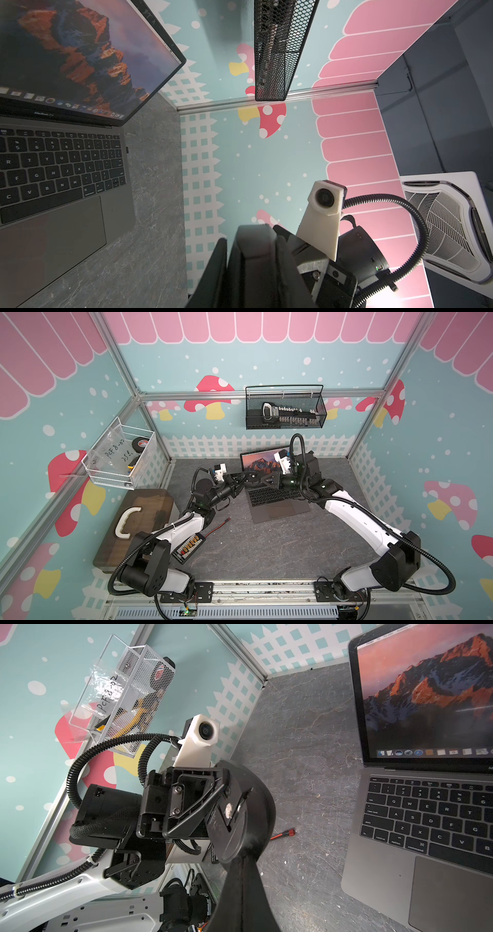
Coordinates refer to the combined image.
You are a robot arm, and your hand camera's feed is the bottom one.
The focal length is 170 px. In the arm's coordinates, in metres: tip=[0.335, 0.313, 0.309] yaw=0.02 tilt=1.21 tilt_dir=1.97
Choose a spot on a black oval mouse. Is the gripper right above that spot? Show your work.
Black oval mouse: at (239, 811)
Going straight down, the gripper lands at: (374, 889)
Error right in the picture ≈ 0.000 m
Error up in the picture ≈ 0.032 m
Picture right, in the arm's axes = (cos(yaw), sin(yaw)) = (cos(0.02), sin(0.02)) = (1.000, 0.020)
Picture up, in the arm's axes = (-sin(yaw), cos(yaw)) = (-0.020, 1.000)
Move = error right × picture right + error up × picture up = 0.000 × (1.000, 0.020) + 0.032 × (-0.020, 1.000) = (-0.001, 0.032) m
New position = tip + move = (0.335, 0.313) + (-0.001, 0.032) = (0.334, 0.345) m
Distance to move = √((-0.001)² + 0.032²) = 0.032 m
Lined up (within 0.02 m)? 0.032 ≥ 0.02, so no
